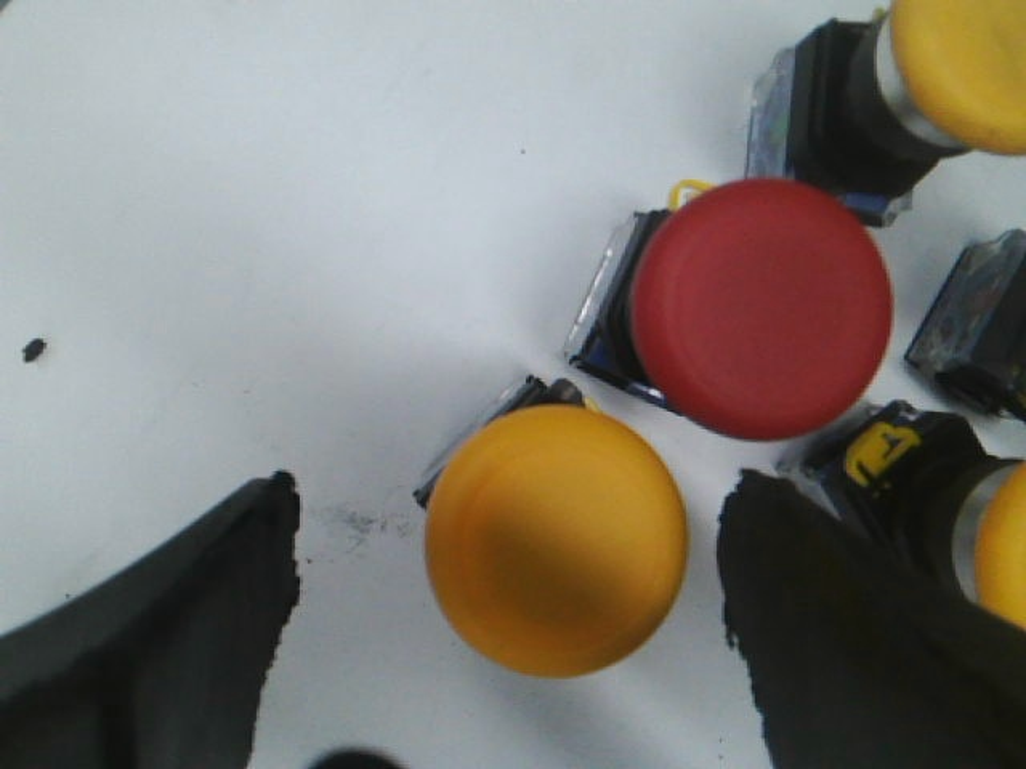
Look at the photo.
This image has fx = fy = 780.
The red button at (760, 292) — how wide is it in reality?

3.8 cm wide.

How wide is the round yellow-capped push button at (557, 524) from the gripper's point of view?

Probably around 3.7 cm.

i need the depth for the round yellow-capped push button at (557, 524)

11.1 cm, roughly.

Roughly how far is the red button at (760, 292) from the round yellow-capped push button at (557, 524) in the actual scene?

Roughly 4.4 cm in a straight line.

